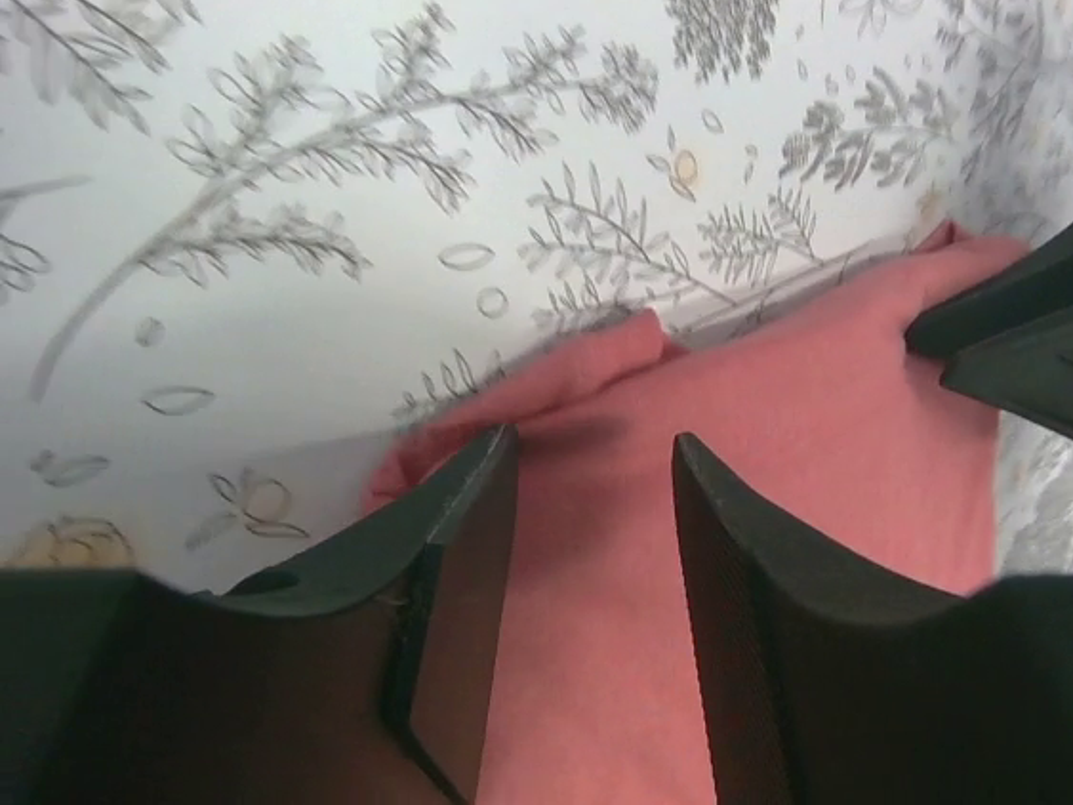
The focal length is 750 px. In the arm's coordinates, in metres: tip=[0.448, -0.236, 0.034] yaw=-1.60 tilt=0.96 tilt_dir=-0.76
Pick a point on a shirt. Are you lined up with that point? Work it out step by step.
Shirt: pixel (801, 443)
Going straight down, the gripper lands at: (555, 432)
Offset right in the image ≈ 0.082 m
Offset up in the image ≈ -0.021 m
Image right, in the arm's axes = (cos(yaw), sin(yaw)) = (cos(-1.60), sin(-1.60)) = (-0.029, -1.000)
Image up, in the arm's axes = (-sin(yaw), cos(yaw)) = (1.000, -0.029)
Move = offset right × image right + offset up × image up = 0.082 × (-0.029, -1.000) + (-0.021) × (1.000, -0.029) = (-0.023, -0.081) m
Target = tip + move = (0.448, -0.236) + (-0.023, -0.081) = (0.425, -0.317) m
Distance to move = √((-0.023)² + (-0.081)²) = 0.084 m
Lined up (within 0.02 m)? 0.084 ≥ 0.02, so no
